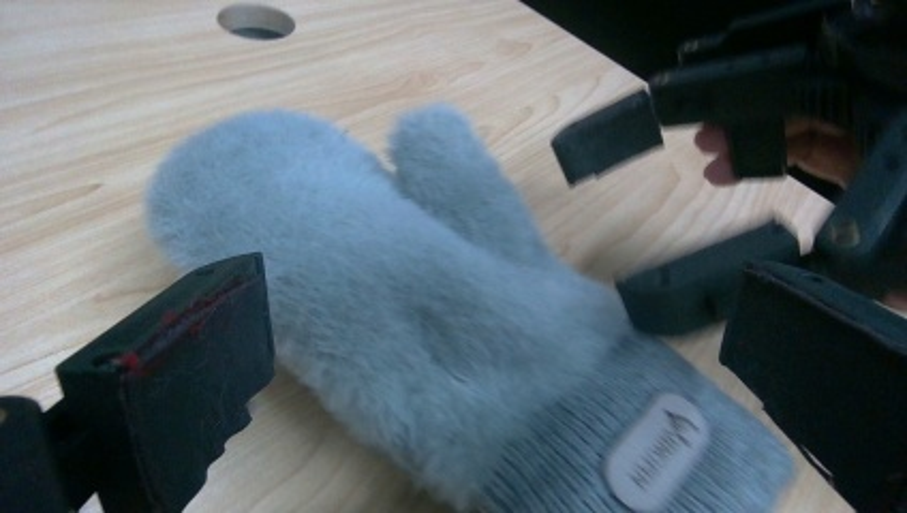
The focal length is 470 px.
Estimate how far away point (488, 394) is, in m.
0.13
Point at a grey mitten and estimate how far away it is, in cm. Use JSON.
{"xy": [467, 351], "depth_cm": 13.6}
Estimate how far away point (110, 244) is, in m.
0.19
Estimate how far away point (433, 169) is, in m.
0.17
